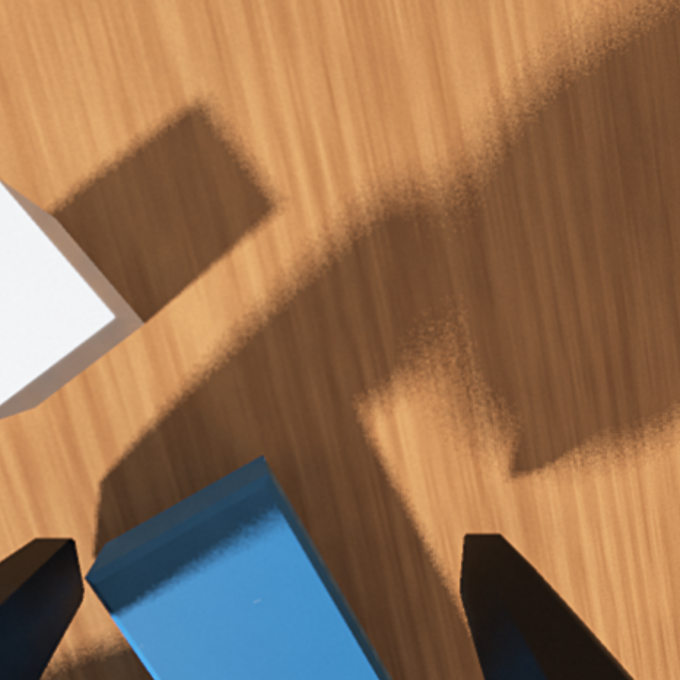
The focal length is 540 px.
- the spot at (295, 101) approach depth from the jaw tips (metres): 0.034
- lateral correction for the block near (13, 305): left
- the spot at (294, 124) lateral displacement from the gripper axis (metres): right 0.004
